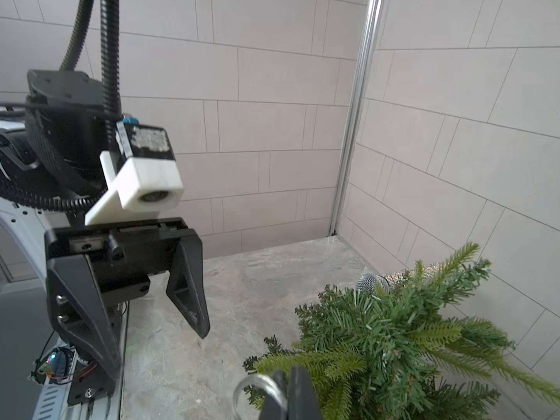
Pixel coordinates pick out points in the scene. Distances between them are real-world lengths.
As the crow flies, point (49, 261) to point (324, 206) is 0.901 m.
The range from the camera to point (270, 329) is 0.624 m.
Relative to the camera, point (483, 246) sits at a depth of 0.542 m.
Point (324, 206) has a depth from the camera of 1.015 m.
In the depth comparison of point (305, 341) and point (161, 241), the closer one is point (161, 241).
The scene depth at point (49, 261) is 0.178 m.
